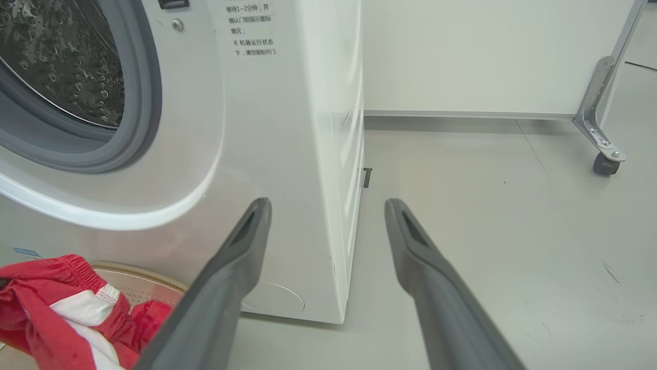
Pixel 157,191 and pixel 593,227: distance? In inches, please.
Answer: roughly 26.9 in
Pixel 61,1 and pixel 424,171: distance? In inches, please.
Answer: roughly 28.2 in
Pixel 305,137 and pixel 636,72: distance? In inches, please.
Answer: roughly 56.5 in
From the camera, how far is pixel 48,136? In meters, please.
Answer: roughly 0.292 m
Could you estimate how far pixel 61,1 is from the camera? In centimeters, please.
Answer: roughly 42.9 cm
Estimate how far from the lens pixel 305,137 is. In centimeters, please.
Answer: roughly 20.6 cm
